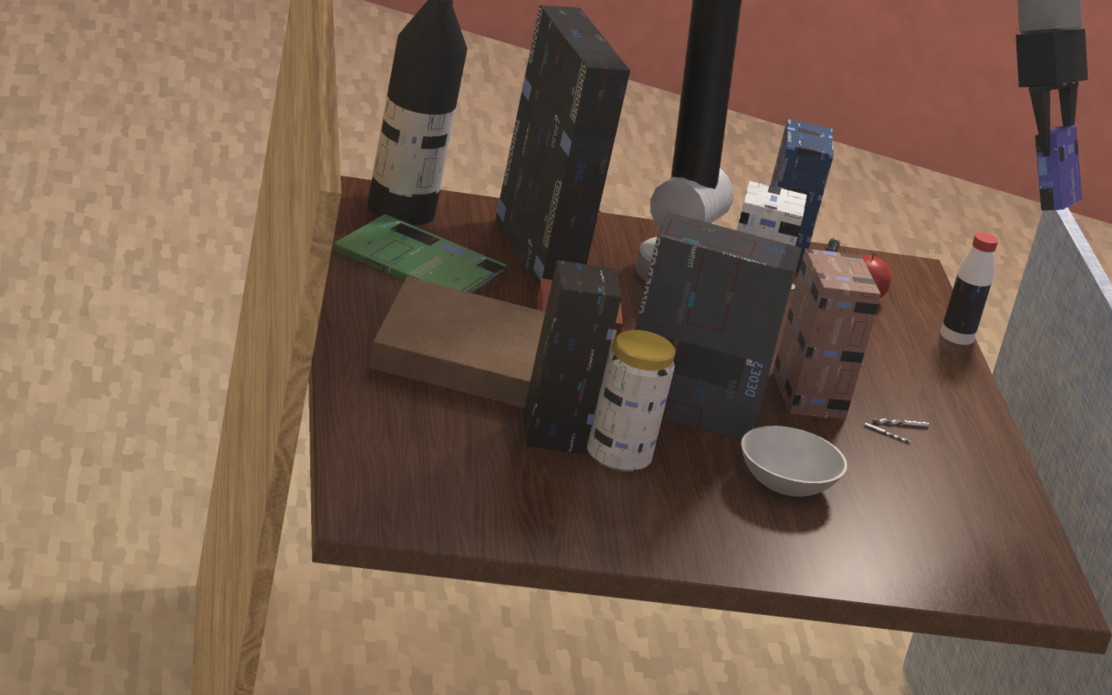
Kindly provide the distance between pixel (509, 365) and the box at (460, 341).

About 0.07 m

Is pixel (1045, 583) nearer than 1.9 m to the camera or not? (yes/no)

No

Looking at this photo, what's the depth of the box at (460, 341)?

About 3.18 m

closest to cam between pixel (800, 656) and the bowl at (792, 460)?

The bowl at (792, 460)

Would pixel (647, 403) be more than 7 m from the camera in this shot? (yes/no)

No

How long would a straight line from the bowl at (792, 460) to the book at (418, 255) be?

About 0.57 m

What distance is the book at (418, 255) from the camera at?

About 3.41 m

